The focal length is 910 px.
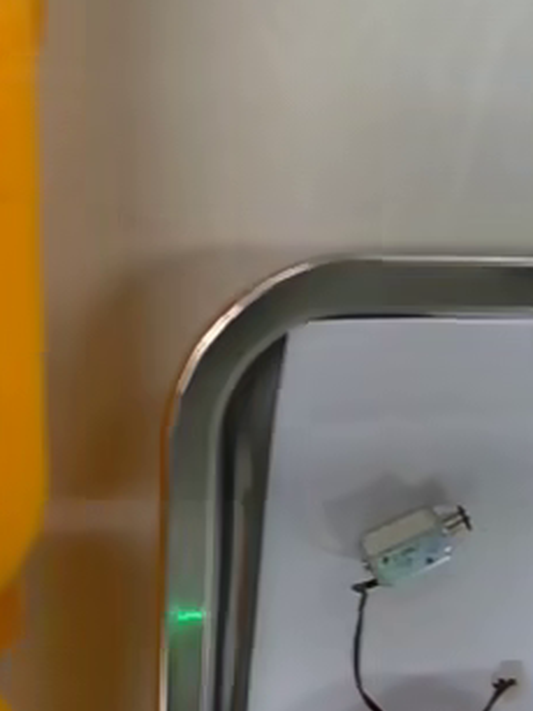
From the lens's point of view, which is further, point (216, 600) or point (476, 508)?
point (476, 508)

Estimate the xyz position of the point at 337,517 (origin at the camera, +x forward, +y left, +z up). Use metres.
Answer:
(0.234, -0.017, -0.041)

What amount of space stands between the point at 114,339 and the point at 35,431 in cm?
7.1

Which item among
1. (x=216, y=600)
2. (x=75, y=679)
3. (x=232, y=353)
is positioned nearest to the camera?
(x=232, y=353)

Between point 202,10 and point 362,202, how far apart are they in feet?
0.18

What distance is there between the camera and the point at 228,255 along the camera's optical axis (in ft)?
0.68

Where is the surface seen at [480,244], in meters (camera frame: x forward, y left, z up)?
(0.219, -0.050, 0.026)

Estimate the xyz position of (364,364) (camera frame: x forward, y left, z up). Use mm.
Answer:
(221, -23, -2)

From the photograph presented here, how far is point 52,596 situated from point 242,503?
55 millimetres

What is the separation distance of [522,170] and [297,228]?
0.05 m

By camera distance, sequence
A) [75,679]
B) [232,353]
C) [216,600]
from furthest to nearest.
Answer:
[75,679] > [216,600] > [232,353]

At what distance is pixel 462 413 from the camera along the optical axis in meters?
0.23

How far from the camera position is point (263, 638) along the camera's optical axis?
24.1cm

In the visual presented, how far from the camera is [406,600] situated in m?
0.25

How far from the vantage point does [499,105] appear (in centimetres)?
20.9

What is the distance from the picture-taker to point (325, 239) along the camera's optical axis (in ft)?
0.69

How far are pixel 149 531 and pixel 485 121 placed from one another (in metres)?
0.13

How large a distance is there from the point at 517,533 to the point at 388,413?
0.05 metres

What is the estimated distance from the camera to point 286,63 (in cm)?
19.6

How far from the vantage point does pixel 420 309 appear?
190mm

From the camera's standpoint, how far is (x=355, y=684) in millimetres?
253

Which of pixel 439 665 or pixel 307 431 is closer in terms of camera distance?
pixel 307 431

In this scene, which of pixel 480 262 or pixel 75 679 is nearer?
pixel 480 262
